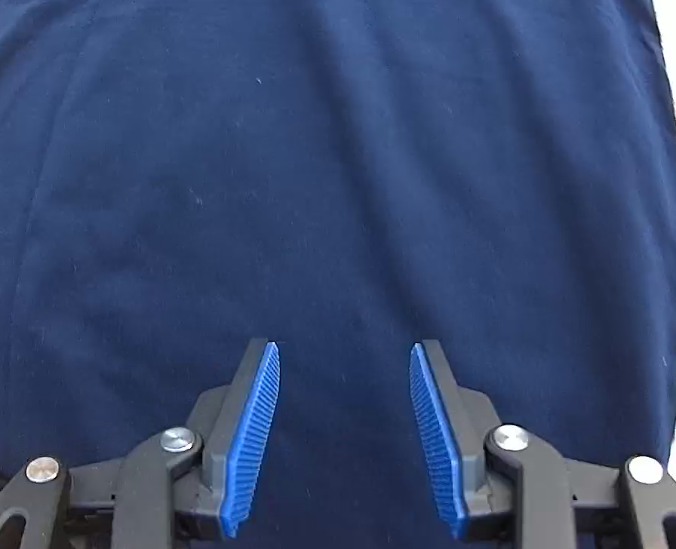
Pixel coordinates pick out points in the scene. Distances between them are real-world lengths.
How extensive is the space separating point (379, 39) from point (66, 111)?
157 mm

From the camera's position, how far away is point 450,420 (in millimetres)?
89

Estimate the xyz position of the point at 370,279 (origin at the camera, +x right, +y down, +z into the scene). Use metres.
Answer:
(0.012, 0.002, 0.175)

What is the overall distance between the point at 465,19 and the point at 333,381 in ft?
0.541

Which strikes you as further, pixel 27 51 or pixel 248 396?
pixel 27 51

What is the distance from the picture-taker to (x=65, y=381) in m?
0.174

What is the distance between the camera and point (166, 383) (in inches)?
6.85

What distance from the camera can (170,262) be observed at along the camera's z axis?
0.596 feet

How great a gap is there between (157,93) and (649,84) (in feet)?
0.751

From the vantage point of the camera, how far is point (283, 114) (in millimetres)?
188

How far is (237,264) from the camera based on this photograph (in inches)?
7.11

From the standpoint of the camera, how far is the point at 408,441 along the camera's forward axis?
16.5 centimetres

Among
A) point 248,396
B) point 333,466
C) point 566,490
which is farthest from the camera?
point 333,466

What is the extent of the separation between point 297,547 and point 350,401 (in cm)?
6.7

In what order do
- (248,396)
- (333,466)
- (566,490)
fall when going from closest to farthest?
1. (566,490)
2. (248,396)
3. (333,466)

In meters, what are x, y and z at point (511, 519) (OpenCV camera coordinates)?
(0.028, 0.041, 0.065)

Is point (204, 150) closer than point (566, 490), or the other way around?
point (566, 490)

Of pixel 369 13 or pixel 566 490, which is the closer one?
pixel 566 490

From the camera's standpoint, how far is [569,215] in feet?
0.541

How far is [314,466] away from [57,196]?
165mm

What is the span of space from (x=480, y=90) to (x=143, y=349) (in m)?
0.176

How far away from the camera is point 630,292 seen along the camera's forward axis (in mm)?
156

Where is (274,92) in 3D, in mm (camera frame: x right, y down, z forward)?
(-28, -79, 190)
